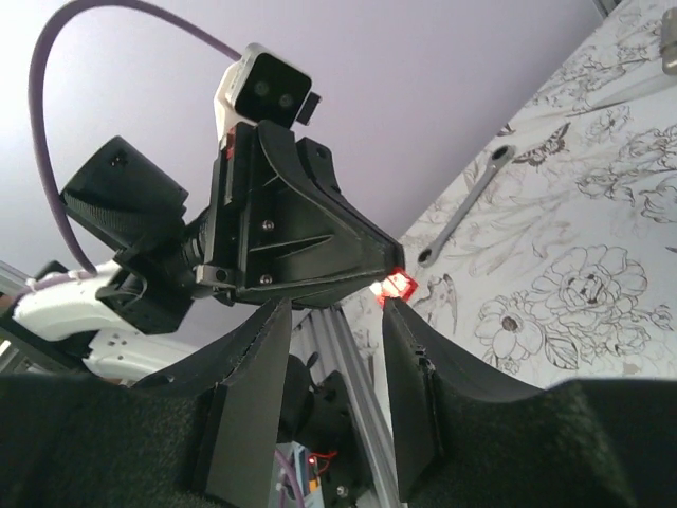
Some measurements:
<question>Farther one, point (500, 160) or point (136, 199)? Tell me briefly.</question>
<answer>Looks like point (500, 160).</answer>
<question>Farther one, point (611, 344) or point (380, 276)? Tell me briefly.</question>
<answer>Looks like point (611, 344).</answer>
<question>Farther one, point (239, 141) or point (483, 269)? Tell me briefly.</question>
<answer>Looks like point (483, 269).</answer>
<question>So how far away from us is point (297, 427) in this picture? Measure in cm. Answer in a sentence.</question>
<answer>That's 50.6 cm.</answer>
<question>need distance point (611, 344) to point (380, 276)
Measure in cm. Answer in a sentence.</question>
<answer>It's about 28.9 cm.</answer>
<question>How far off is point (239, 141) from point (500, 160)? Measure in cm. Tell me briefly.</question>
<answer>Somewhere around 53.1 cm.</answer>
